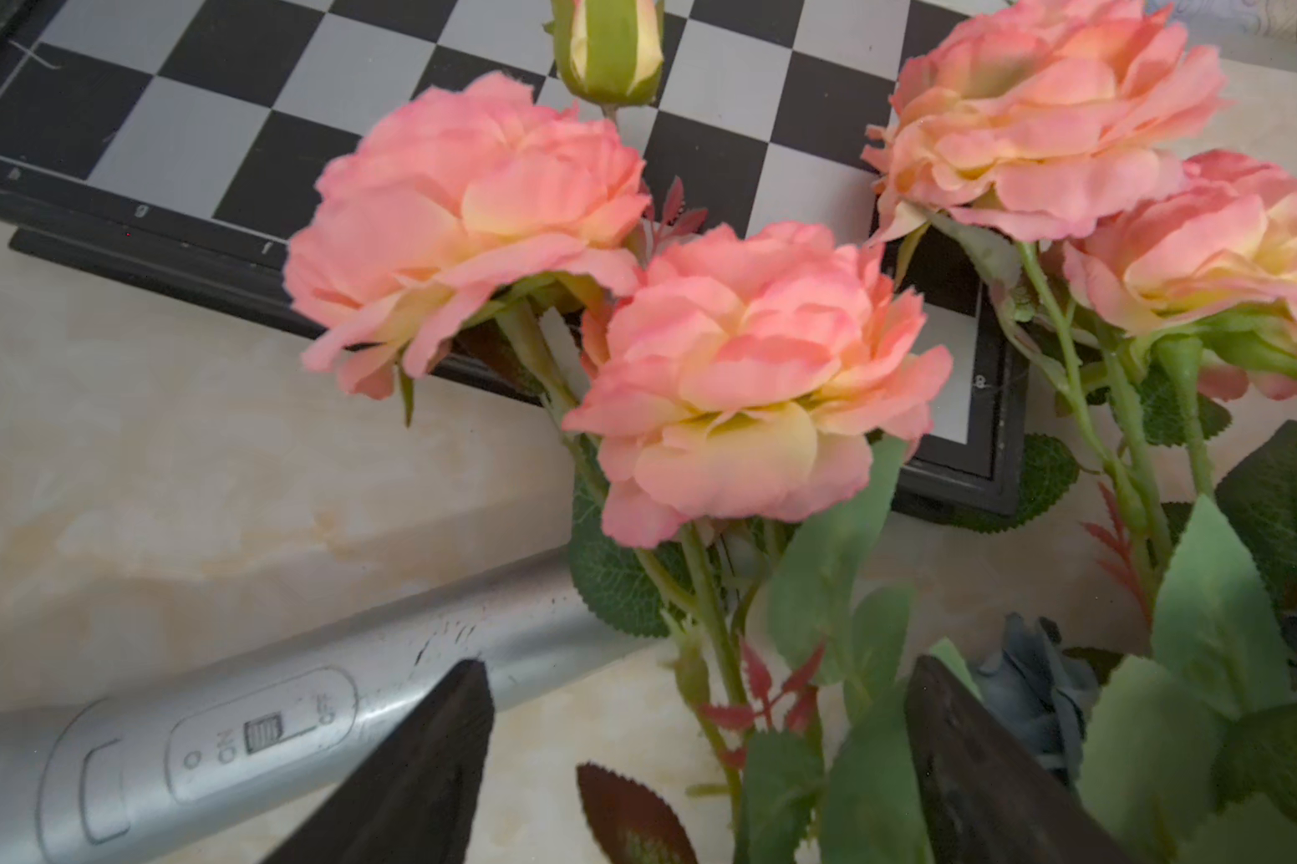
From where this photo was taken, how far away is the pink flowers? In metres, please.
0.092 meters
From where this photo was taken, how far away is the chessboard? In metres, please.
0.170 meters
Give me the direct distance from the chessboard near x=338, y=57 to the pink flowers near x=749, y=382. In metres, please.
0.167 meters
width check, the pink flowers vs 0.1 meters: is it wider
Write 1 for yes and 0 for no.
0
